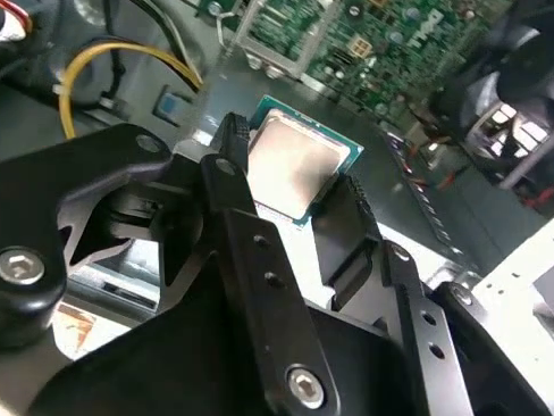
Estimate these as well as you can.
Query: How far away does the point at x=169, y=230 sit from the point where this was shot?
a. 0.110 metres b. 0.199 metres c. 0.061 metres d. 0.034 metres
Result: a
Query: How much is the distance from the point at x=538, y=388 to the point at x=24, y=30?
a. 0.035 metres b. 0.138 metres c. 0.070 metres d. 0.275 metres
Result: d
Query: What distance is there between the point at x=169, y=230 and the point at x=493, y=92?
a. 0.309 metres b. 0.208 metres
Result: b
